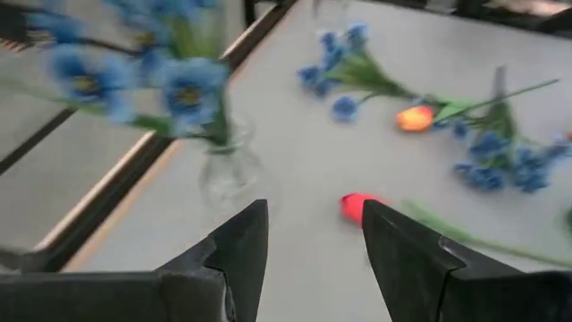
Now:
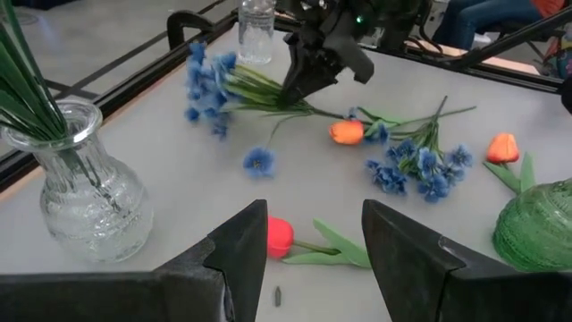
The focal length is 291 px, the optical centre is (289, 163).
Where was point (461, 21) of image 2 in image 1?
out of view
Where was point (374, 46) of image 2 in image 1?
[453, 8]
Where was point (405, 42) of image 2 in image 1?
[484, 5]
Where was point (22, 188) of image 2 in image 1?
[160, 164]
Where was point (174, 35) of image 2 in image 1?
[248, 10]
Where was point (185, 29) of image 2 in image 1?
[259, 4]
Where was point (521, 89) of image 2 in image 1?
out of view
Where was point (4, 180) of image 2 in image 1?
[147, 157]
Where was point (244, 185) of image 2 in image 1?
[331, 163]
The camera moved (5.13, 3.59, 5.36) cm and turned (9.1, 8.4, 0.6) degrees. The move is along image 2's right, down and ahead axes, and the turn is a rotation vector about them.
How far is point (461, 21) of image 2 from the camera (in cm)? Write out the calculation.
Same point in image 1: out of view, so can't triangulate
Depth: about 193.8 cm
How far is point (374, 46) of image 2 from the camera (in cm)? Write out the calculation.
Same point in image 1: (453, 8)
Lens distortion: small
Without the rotation = (453, 8) rotated by (-9.1, -8.4, -0.6) degrees = (391, 70)
Shift in y = 70 - 46 = 24 px
Pixels from centre = 70 - 163 = -93 px
Depth = (focal length * move down - pixels from centre * move ahead) / shift = (291 * 3.59 - (-93) * 5.36) / 24 = (1044.69 - (-498.48)) / 24 = 1543.17 / 24 = 64.3 cm
